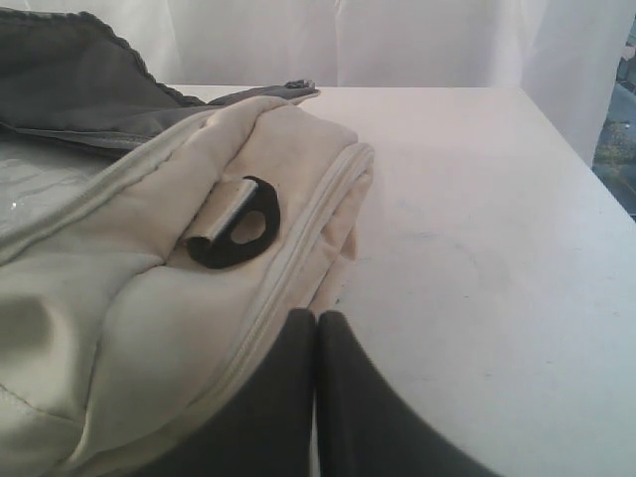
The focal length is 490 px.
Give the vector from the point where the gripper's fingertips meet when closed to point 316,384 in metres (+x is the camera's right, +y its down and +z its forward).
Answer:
(0.000, 0.002, -0.021)

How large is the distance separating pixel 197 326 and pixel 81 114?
27.0 cm

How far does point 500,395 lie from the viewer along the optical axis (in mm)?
288

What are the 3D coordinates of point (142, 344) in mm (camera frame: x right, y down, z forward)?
(-56, 41, 157)

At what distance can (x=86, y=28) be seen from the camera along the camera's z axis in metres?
0.54

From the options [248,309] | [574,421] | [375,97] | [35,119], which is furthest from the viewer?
[375,97]

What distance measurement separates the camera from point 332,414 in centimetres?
7.7

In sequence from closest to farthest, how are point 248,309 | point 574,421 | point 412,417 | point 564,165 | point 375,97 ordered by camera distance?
point 412,417, point 248,309, point 574,421, point 564,165, point 375,97

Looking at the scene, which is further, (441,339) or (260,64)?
(260,64)

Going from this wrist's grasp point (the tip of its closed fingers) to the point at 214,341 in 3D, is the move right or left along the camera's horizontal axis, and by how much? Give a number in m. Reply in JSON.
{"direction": "left", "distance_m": 0.036}

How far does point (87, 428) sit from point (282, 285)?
85 mm

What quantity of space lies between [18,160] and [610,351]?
43.8cm

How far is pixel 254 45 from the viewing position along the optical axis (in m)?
0.75

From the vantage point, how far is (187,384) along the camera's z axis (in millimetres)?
163

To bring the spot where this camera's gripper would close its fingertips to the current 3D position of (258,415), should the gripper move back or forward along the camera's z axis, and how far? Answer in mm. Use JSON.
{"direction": "back", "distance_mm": 47}

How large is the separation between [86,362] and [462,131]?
0.52m

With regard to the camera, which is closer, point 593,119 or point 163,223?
point 163,223

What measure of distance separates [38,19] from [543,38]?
66.3 centimetres

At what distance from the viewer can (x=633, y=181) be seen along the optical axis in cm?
194.1

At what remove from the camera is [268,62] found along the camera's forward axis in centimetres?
76.2

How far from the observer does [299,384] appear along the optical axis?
8.4cm

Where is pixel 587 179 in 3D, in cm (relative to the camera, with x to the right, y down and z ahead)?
(26.6, -3.7, 48.6)

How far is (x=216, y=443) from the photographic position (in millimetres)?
65

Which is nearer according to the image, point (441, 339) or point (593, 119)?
point (441, 339)

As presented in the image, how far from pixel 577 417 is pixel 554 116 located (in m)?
0.64

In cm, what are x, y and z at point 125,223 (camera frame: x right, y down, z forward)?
(-7.6, 0.2, 19.6)

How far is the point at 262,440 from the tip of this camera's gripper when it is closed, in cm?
5.5
